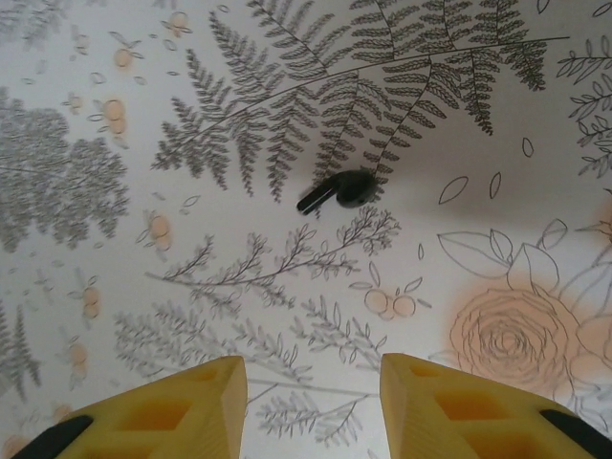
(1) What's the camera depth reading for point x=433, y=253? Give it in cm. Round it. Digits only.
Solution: 14
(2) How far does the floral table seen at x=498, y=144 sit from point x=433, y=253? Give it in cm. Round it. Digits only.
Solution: 4
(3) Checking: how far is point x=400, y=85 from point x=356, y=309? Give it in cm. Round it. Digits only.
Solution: 9
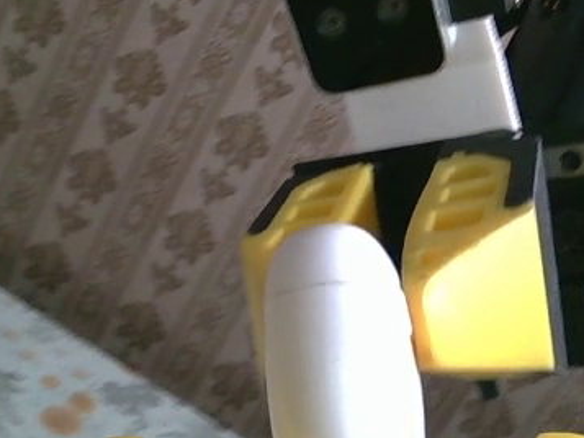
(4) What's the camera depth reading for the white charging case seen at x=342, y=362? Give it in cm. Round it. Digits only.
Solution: 9
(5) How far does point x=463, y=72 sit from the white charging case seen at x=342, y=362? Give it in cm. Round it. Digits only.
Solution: 12
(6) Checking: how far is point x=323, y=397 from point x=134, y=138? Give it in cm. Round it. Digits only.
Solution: 72
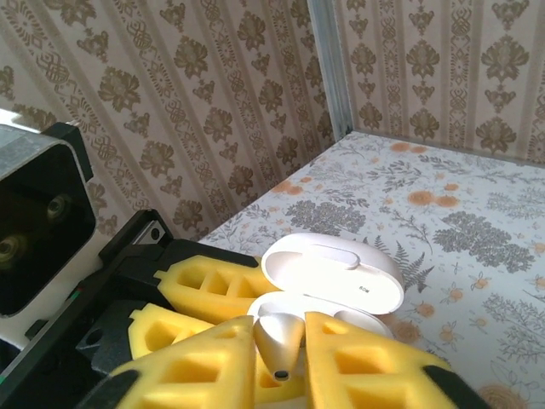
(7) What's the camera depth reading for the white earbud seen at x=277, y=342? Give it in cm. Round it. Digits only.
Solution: 9
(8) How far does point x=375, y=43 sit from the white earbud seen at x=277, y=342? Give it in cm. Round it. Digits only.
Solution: 74
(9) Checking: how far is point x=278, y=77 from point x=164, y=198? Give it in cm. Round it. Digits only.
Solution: 36
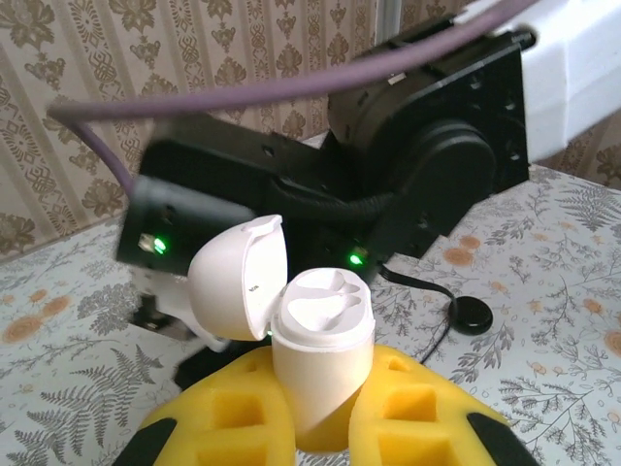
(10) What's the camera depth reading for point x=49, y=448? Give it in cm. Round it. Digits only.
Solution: 34
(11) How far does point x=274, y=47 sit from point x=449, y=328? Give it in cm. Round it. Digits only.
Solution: 61
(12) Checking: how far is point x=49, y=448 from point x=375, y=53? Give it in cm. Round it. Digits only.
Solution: 42
